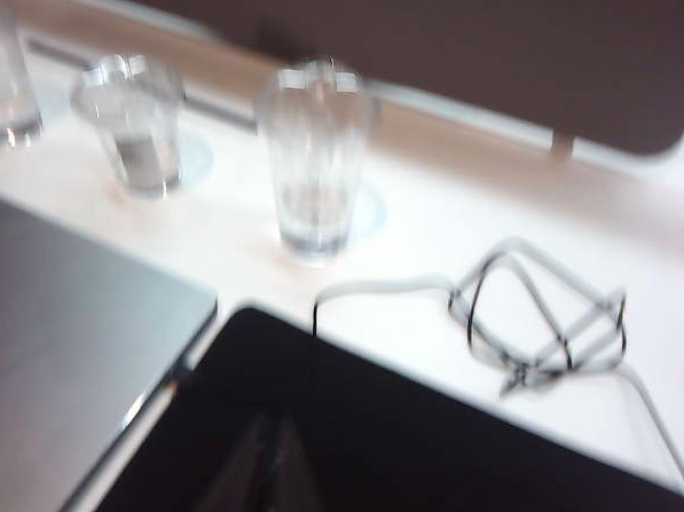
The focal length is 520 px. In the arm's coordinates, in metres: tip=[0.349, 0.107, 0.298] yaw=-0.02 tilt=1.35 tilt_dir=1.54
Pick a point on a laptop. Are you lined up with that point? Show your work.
Laptop: at (84, 329)
Where the gripper would land if lowered vertically: below the picture
Gap right in the picture ≈ -0.164 m
Gap up in the picture ≈ 0.190 m
Picture right, in the arm's axes = (cos(yaw), sin(yaw)) = (cos(-0.02), sin(-0.02)) = (1.000, -0.020)
Picture up, in the arm's axes = (-sin(yaw), cos(yaw)) = (0.020, 1.000)
Move = gap right × picture right + gap up × picture up = -0.164 × (1.000, -0.020) + 0.190 × (0.020, 1.000) = (-0.160, 0.193) m
Target = tip + move = (0.349, 0.107) + (-0.160, 0.193) = (0.189, 0.300) m
Length of the move = √((-0.160)² + 0.193²) = 0.251 m
Lined up (within 0.02 m)? 0.251 ≥ 0.02, so no
